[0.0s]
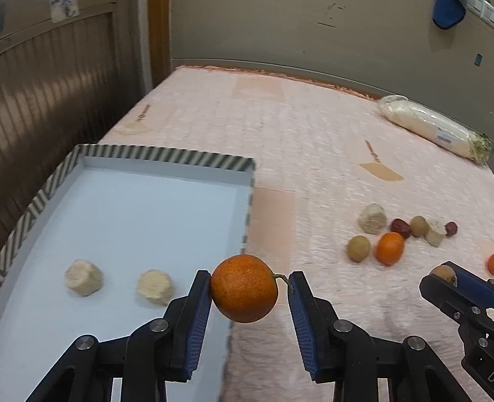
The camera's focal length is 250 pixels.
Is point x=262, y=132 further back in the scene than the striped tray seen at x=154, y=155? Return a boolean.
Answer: true
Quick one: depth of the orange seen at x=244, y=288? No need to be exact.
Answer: 10 cm
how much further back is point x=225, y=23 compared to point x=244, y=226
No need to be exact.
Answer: 42 cm
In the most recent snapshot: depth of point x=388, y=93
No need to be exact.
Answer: 68 cm
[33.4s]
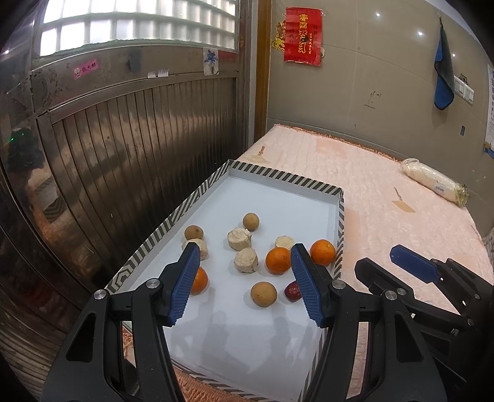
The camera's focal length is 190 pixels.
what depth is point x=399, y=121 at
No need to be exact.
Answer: 57 cm
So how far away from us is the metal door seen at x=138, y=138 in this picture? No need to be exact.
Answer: 32 cm
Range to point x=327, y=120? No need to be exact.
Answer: 74 cm
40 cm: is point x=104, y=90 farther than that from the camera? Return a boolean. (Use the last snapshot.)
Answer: false
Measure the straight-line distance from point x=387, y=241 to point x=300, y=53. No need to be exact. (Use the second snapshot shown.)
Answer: 77 cm
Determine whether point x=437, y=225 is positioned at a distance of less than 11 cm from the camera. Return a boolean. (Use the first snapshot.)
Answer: false
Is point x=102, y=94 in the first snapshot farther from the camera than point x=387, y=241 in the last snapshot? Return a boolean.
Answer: true
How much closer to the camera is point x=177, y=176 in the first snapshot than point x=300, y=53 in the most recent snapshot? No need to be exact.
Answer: 32 cm
